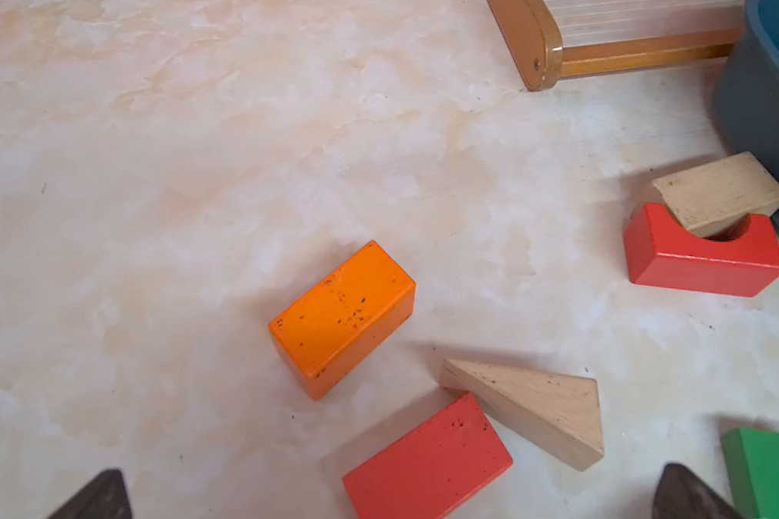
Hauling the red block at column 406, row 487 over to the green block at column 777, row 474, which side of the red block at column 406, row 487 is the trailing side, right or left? Left.
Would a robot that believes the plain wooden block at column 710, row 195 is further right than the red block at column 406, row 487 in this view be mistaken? No.
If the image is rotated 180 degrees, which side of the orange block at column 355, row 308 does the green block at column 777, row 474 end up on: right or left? Left.
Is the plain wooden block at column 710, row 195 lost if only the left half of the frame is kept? Yes.
